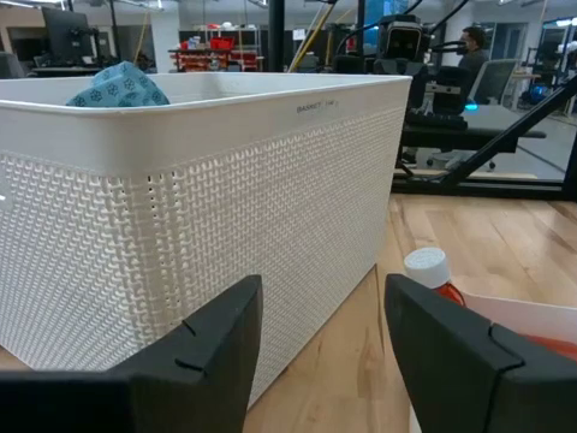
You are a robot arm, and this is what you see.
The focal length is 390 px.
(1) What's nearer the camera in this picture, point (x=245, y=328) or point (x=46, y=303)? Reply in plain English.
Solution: That would be point (x=245, y=328).
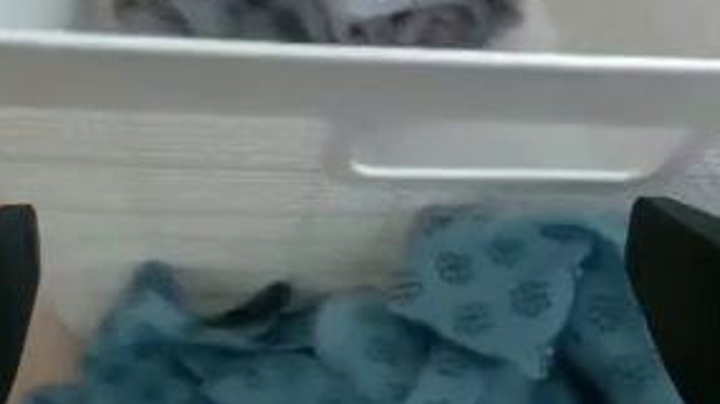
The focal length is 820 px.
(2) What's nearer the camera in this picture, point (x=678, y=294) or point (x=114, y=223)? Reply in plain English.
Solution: That would be point (x=678, y=294).
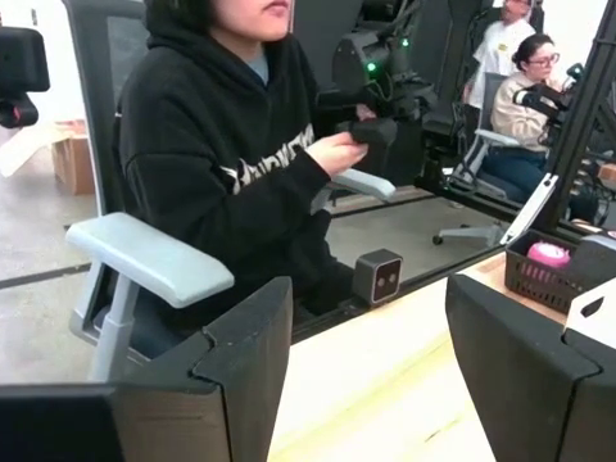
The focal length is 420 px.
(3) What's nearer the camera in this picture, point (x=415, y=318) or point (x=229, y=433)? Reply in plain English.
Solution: That would be point (x=229, y=433).
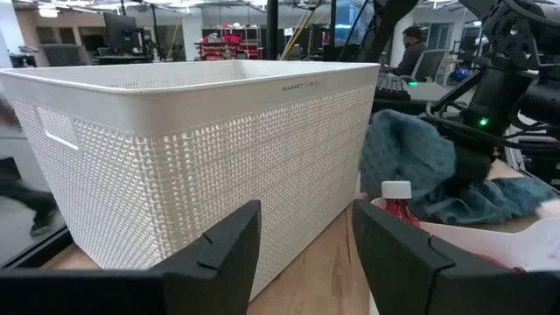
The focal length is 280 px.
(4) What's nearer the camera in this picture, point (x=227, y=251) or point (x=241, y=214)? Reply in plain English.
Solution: That would be point (x=227, y=251).
